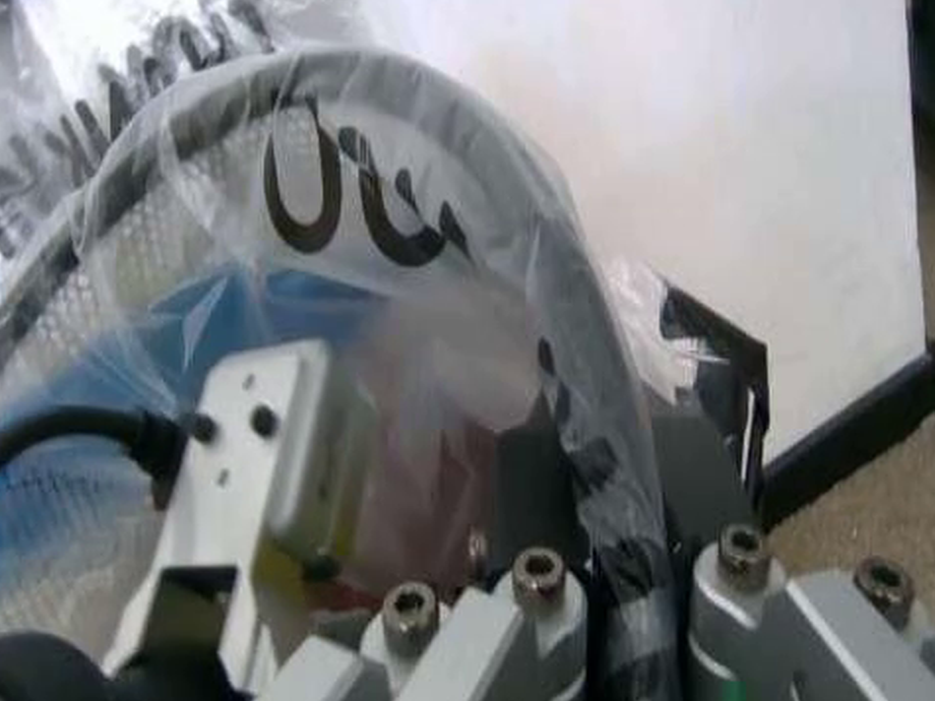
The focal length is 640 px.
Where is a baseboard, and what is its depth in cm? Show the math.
Location: (886, 416)
Edges: (838, 415), (871, 459)
Size in the image = √((871 - 838)² + (459 - 415)²) = 55 px
Actual size ≈ 4.9 cm
Distance from the camera = focal length · actual size / size in the image = 640 · 4.9 / 55 = 57.0 cm
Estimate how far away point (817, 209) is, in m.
0.483
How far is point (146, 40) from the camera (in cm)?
32.2
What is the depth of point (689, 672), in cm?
9.8
